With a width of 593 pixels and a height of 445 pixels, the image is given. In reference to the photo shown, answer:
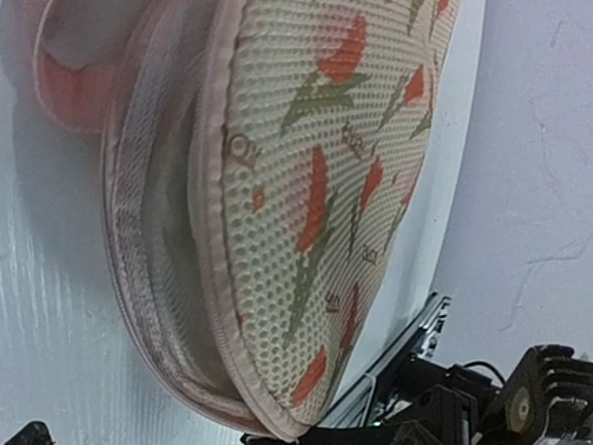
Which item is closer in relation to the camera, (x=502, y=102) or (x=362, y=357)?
(x=362, y=357)

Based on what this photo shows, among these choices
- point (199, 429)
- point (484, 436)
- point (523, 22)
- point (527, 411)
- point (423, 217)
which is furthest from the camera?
point (523, 22)

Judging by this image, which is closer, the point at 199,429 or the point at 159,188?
the point at 159,188

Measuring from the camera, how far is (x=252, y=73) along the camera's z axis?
0.107 m

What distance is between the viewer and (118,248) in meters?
0.107

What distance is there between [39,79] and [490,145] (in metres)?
0.671

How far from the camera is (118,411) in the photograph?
182 mm

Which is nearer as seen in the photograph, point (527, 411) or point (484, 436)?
point (527, 411)

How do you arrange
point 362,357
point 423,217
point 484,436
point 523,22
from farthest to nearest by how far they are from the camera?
point 523,22 > point 423,217 > point 362,357 > point 484,436

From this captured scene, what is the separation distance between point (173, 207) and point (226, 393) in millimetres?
59

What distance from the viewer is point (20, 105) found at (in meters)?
0.111

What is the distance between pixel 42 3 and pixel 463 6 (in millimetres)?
505

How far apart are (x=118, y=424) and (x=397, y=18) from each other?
20.1 centimetres

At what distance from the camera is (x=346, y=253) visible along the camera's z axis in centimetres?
17.0

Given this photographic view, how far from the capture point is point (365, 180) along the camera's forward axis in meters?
0.173

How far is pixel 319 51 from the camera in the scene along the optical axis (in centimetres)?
12.7

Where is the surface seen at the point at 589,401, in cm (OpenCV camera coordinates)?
(9.4, 5.6, 12.4)

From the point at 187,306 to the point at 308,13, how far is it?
84 mm

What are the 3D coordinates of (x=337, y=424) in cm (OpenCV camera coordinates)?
(4.7, 20.9, 46.2)

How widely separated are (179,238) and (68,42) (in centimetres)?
6.8

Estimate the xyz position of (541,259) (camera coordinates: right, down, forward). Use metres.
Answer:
(0.376, 0.057, 0.661)

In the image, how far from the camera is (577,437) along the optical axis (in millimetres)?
122

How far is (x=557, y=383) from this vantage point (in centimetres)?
13.0
